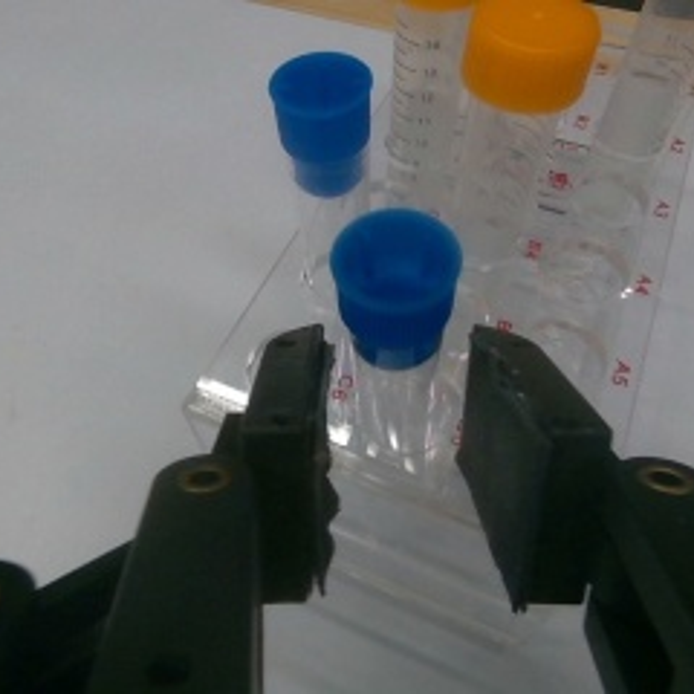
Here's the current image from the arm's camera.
Roughly how long would you say the blue cap located at (397, 255) is, in cm? A rough figure will do. Answer in JSON. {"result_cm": 2}
